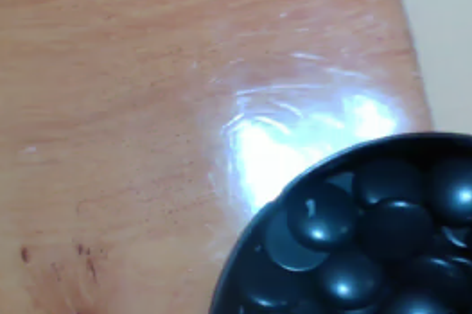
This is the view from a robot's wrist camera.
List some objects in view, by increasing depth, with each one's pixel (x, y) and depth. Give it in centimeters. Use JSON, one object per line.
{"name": "black go stone", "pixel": [261, 282], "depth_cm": 23.9}
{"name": "black go stone", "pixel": [280, 246], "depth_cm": 24.1}
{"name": "black go stone", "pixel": [392, 230], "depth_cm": 24.2}
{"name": "black go stone", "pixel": [322, 216], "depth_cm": 24.2}
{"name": "black go stone", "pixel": [349, 279], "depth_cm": 24.2}
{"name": "black go stone", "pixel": [375, 182], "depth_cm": 24.3}

